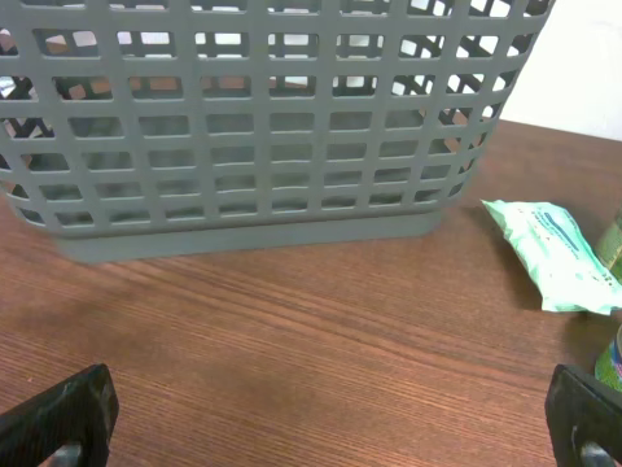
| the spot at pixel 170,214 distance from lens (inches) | 12.0 |
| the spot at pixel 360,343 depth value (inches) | 11.1 |
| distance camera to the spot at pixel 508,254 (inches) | 13.9 |
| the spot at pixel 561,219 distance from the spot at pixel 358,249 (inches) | 6.9 |
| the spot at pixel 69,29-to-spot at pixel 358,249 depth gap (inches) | 5.9 |
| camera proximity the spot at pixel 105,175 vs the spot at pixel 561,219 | spot at pixel 105,175 |
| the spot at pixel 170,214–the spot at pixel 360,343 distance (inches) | 6.3 |
